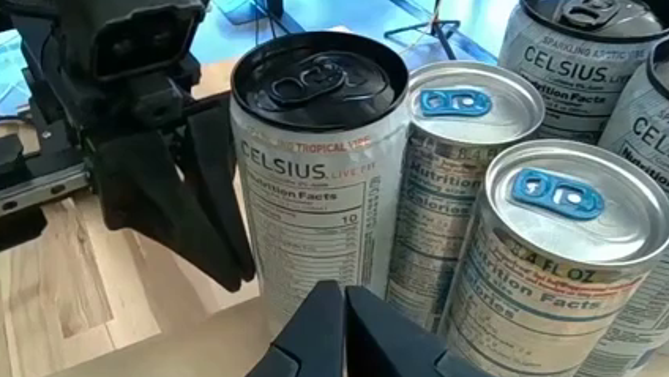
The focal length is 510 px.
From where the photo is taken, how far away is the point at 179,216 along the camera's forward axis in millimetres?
216

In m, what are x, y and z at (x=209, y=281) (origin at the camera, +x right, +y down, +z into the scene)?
(-0.117, 0.087, 0.469)

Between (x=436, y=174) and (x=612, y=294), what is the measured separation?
0.066 meters

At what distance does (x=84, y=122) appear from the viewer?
8.66 inches

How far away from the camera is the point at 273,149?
152 mm

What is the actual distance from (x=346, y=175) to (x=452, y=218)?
57 millimetres

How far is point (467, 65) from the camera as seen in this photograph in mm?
201

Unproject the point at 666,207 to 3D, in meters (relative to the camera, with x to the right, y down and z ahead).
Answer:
(0.094, 0.006, 0.150)

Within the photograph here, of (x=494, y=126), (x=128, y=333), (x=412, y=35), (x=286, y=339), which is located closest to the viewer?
(x=286, y=339)

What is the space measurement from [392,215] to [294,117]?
2.19 inches

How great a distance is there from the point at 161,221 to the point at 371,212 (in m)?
0.106

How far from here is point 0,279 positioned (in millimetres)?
465

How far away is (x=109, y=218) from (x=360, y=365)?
0.629ft

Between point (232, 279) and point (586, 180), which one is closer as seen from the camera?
point (586, 180)

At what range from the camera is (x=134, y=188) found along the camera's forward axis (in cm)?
22.1

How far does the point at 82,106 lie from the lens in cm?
22.1

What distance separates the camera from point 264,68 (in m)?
0.162

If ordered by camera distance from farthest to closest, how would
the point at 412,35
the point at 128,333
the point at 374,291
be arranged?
the point at 412,35 > the point at 128,333 > the point at 374,291

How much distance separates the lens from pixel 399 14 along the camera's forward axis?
8.860ft

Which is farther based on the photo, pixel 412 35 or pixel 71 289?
pixel 412 35

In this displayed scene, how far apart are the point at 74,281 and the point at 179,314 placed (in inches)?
4.44

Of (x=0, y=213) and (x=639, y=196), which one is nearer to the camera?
(x=639, y=196)

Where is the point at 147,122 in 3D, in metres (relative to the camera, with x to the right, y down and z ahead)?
(-0.084, -0.030, 0.228)
